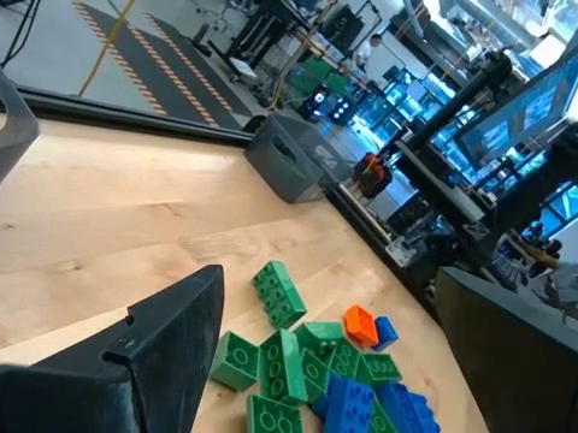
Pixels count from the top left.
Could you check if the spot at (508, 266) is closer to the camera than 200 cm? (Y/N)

Y

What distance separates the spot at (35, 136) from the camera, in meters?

0.22

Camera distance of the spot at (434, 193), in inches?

50

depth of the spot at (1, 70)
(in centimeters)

24

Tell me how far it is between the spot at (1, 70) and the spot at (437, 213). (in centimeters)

126

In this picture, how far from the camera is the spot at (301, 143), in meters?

0.78

